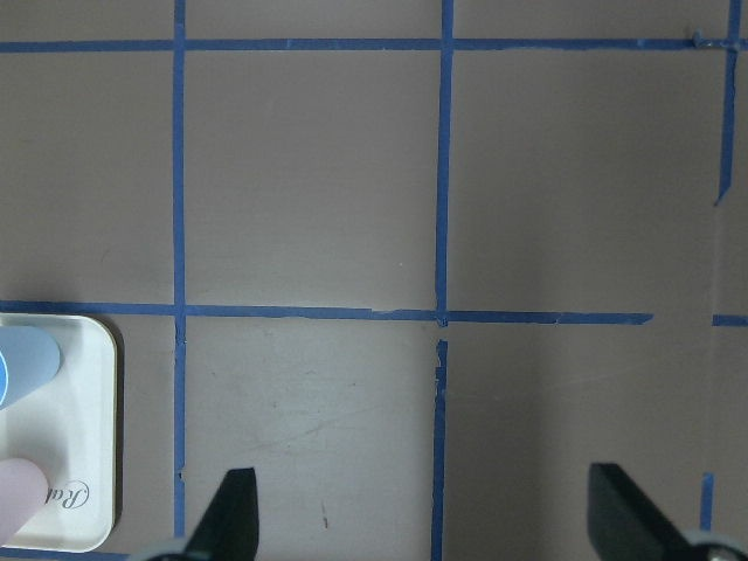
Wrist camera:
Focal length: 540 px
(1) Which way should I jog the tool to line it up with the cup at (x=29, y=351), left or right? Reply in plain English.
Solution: The lateral correction needed for the cup at (x=29, y=351) is to the left.
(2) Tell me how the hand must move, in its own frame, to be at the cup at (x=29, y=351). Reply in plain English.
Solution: In the gripper's own frame, the offset from the fingertips to the cup at (x=29, y=351) is 30.8 cm to the left, 3.3 cm down and 29.7 cm forward.
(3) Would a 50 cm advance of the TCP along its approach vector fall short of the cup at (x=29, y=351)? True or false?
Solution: false
